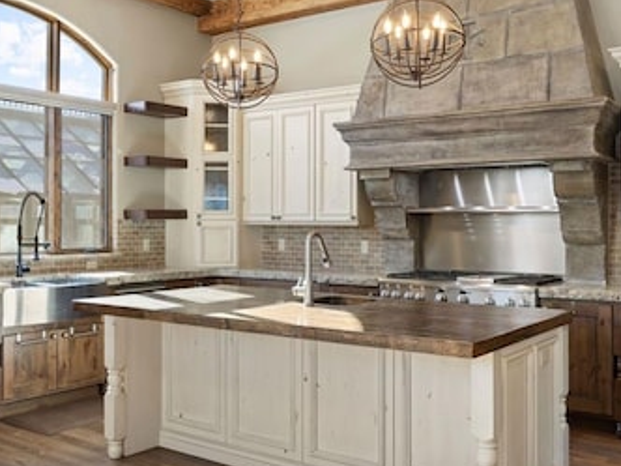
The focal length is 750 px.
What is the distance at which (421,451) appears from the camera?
354 cm

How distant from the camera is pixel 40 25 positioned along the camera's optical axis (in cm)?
607

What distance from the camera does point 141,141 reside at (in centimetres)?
688

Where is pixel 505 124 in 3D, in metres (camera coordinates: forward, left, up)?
(5.28, -1.35, 0.76)

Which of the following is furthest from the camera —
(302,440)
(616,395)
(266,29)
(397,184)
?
(266,29)

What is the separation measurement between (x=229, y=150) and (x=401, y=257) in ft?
6.17

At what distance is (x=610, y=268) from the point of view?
5.52m

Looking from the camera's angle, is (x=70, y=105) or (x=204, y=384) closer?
(x=204, y=384)

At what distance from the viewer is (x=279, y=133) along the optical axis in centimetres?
672

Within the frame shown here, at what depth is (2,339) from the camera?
16.5 ft

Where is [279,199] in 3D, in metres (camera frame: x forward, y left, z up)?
(6.74, 0.29, 0.31)

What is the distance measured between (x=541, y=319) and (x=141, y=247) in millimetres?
4327

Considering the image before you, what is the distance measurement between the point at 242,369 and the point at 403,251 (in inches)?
101

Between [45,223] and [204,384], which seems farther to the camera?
[45,223]

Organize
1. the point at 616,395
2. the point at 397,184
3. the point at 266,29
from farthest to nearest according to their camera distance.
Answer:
1. the point at 266,29
2. the point at 397,184
3. the point at 616,395

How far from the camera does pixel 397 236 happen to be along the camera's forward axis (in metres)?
6.31

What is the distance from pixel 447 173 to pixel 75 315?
3.17m

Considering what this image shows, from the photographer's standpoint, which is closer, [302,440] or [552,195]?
[302,440]

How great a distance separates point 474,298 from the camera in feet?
17.4

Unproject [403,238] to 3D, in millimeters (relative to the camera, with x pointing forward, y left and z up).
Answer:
(6302, -762, -44)

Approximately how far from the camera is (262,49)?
13.6 feet

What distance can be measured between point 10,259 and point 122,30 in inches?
92.1

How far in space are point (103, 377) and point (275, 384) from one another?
237cm
